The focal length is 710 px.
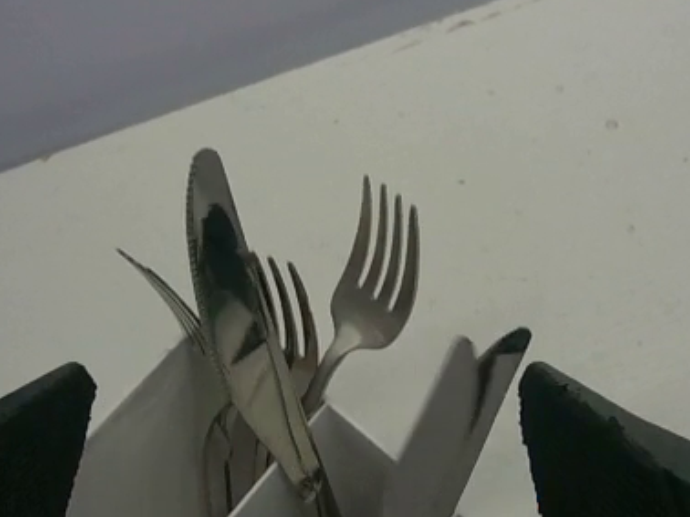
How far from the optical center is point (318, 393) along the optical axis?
0.743 feet

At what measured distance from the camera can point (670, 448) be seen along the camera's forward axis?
0.319 feet

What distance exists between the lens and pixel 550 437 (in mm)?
130

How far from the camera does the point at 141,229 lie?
0.475 meters

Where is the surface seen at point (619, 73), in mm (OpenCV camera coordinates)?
(176, -118, 463)

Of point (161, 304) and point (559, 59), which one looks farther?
point (559, 59)

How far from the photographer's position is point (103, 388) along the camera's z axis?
1.321 feet

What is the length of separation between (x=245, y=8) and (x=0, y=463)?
492 mm

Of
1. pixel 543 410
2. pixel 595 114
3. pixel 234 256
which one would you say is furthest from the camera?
pixel 595 114

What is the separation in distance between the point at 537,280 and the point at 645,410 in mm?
88

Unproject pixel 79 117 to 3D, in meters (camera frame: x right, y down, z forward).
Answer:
(-0.215, -0.113, 0.578)

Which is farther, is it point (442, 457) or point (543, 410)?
point (442, 457)

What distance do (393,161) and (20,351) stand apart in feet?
0.858

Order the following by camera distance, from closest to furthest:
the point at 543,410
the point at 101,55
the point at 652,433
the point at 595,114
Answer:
the point at 652,433, the point at 543,410, the point at 595,114, the point at 101,55

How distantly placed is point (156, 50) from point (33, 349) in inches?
9.97

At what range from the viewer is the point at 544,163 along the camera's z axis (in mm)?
431

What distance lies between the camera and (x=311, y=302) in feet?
1.329

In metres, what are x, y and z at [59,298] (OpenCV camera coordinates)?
(-0.184, 0.026, 0.453)

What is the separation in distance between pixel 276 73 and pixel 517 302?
11.25 inches

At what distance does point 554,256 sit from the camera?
1.271 feet

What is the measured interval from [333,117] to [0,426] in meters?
0.413

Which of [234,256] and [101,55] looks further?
[101,55]

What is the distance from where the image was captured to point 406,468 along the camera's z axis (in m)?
0.220
